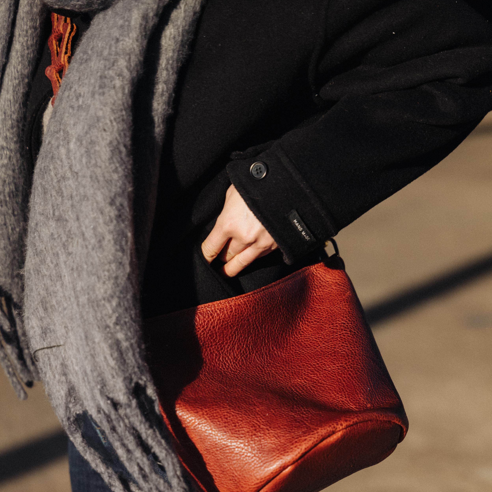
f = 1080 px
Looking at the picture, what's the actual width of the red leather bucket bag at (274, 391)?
8.5 in
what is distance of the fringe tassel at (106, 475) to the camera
42.5 in
